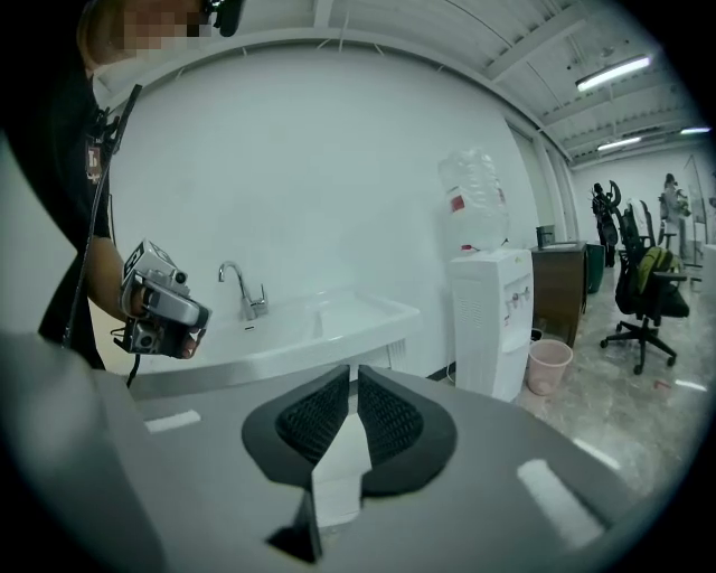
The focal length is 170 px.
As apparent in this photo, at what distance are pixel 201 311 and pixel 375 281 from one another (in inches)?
30.24

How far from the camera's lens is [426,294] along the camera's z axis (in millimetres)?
947

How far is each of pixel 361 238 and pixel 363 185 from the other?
0.294 meters

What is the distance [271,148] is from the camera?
69.1 centimetres

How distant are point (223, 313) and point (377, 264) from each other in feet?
2.659

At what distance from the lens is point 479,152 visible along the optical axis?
0.505 m

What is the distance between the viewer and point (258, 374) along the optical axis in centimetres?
28.1

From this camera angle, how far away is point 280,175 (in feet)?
2.355

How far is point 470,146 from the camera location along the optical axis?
99.8 centimetres

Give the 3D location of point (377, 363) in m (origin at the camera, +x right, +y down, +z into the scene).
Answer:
(0.057, 0.195, 0.392)

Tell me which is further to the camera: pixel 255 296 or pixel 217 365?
pixel 255 296

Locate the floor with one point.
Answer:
[637, 413]

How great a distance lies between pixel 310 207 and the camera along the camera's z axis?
76.5 cm

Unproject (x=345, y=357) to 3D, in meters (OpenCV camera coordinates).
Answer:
(-0.018, 0.145, 0.316)

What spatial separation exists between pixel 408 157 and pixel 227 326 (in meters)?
1.352

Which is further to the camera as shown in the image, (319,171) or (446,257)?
(446,257)

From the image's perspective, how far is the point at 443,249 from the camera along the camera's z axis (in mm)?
957
